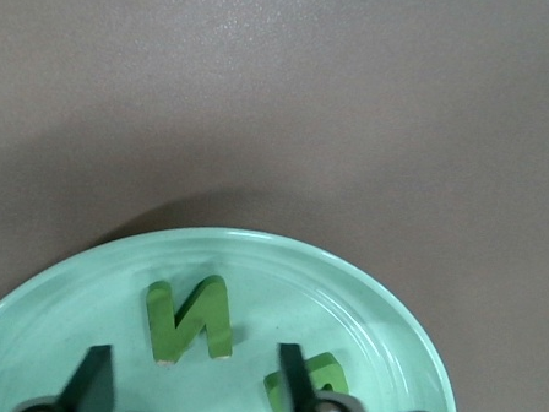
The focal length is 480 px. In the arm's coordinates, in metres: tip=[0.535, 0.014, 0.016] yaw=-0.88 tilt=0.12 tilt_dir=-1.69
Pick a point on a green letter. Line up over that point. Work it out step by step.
Green letter: pixel (205, 310)
Spot straight below the gripper: (193, 346)
Offset right in the picture ~ 0.005 m
Offset up in the picture ~ 0.014 m
Picture right, in the arm's axes = (cos(yaw), sin(yaw)) = (cos(-0.88), sin(-0.88)) = (0.637, -0.771)
Picture up, in the arm's axes = (-sin(yaw), cos(yaw)) = (0.771, 0.637)
Move = offset right * picture right + offset up * picture up = 0.005 * (0.637, -0.771) + 0.014 * (0.771, 0.637) = (0.014, 0.005) m
Target = tip + move = (0.535, 0.014) + (0.014, 0.005) = (0.549, 0.019) m
Length of the move = sqrt(0.014**2 + 0.005**2) = 0.015 m
Lined up before the move (within 0.02 m)? 0.015 < 0.02, so yes
